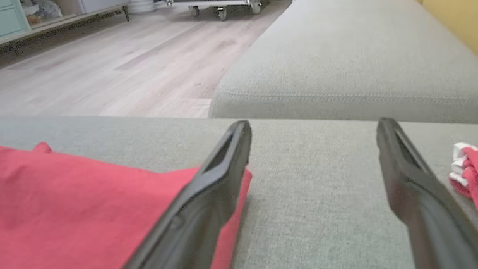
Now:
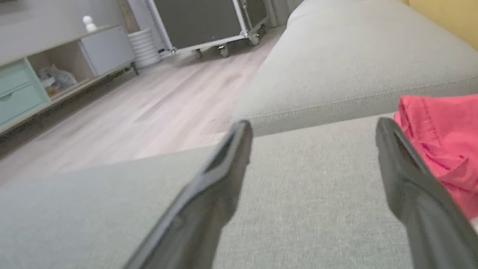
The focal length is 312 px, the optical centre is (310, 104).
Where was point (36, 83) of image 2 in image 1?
[17, 8]
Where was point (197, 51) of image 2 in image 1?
[194, 8]
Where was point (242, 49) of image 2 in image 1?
[241, 15]
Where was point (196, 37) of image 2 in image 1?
out of view
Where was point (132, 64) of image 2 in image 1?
[124, 8]
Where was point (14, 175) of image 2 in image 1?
out of view
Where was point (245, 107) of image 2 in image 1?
[234, 80]
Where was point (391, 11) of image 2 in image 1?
[405, 8]
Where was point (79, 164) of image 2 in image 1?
[49, 102]
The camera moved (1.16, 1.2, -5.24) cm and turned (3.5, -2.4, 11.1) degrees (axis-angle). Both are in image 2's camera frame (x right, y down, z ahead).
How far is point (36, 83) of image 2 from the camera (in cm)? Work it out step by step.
In image 1: (17, 8)
Lens distortion: too large to triangulate
Depth ≈ 191.4 cm
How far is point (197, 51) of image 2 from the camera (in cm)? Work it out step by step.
In image 1: (194, 8)
Lens distortion: small
With the camera's turn undone = (194, 8) rotated by (-3.5, 2.4, -11.1) degrees = (196, 52)
Disparity in x = 196 − 197 = -1 px, too small to triangulate
Depth ≈ 304.0 cm
